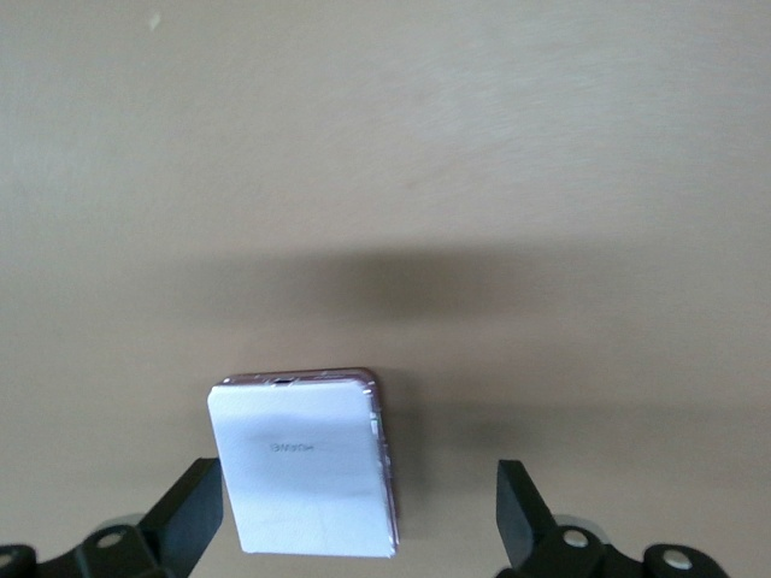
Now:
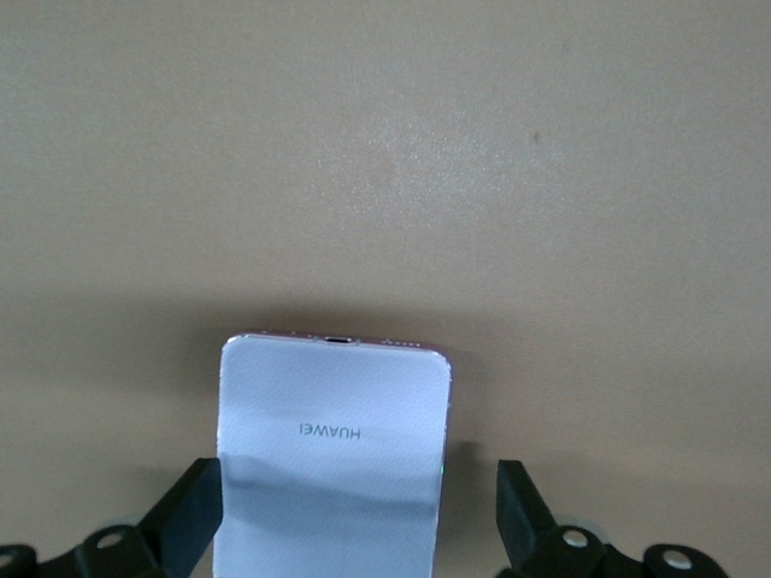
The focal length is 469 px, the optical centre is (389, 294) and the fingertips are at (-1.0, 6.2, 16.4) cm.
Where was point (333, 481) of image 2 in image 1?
[302, 481]
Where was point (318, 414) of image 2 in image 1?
[281, 436]
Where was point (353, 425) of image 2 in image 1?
[307, 441]
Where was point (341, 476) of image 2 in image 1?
[307, 477]
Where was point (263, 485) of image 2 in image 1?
[255, 487]
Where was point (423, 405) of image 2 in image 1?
[352, 422]
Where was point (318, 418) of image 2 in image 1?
[281, 439]
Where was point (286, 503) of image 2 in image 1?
[274, 498]
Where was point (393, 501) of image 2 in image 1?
[347, 492]
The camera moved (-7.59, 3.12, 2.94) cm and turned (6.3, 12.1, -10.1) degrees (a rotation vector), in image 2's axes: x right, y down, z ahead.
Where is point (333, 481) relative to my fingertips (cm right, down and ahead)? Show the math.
Match in image 1: (302, 481)
Lens distortion: small
With the camera's turn undone = (302, 481) rotated by (-6.3, -12.1, 10.1) degrees = (145, 530)
Parallax in x = 145 - 333 = -188 px
Pixels from centre = 145 - 389 = -244 px
Depth = (focal length * move right - pixels from centre * move ahead) / parallax = (469 * (-7.59) - (-244) * 2.94) / (-188) = (-3559.71 - (-717.36)) / (-188) = -2842.35 / (-188) = 15.1 cm
Right of the camera = (x - centre x) * depth / focal length = (333 - 389) * 15.1 / 469 = -1.8 cm
Down from the camera = (y - centre y) * depth / focal length = (481 - 294) * 15.1 / 469 = 6.0 cm
From the fingertips = (right, down, depth) - fingertips = (-1.8, 6.0, 15.1) - (-1.0, 6.2, 16.4) = (-0.8, -0.2, -1.3) cm
Would the fingertips close on that exact spot? yes
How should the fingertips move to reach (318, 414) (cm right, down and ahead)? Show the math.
Match in image 1: (281, 436)
Lens distortion: small
With the camera's turn undone = (281, 436) rotated by (-6.3, -12.1, 10.1) degrees = (131, 475)
Parallax in x = 131 - 318 = -187 px
Pixels from centre = 131 - 389 = -258 px
Depth = (focal length * move right - pixels from centre * move ahead) / parallax = (469 * (-7.59) - (-258) * 2.94) / (-187) = (-3559.71 - (-758.52)) / (-187) = -2801.19 / (-187) = 15.0 cm
Right of the camera = (x - centre x) * depth / focal length = (318 - 389) * 15.0 / 469 = -2.3 cm
Down from the camera = (y - centre y) * depth / focal length = (414 - 294) * 15.0 / 469 = 3.8 cm
From the fingertips = (right, down, depth) - fingertips = (-2.3, 3.8, 15.0) - (-1.0, 6.2, 16.4) = (-1.3, -2.4, -1.4) cm
Would the fingertips close on that exact spot? no
